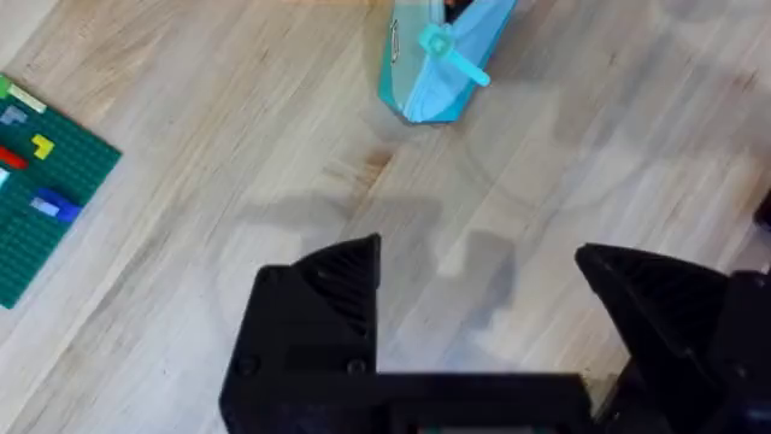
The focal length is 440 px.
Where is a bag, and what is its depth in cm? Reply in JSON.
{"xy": [442, 37], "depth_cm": 30.6}
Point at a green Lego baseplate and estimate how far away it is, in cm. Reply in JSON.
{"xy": [70, 170], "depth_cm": 37.6}
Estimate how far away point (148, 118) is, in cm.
38.7
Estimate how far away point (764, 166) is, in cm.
42.3
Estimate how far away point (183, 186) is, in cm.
38.6
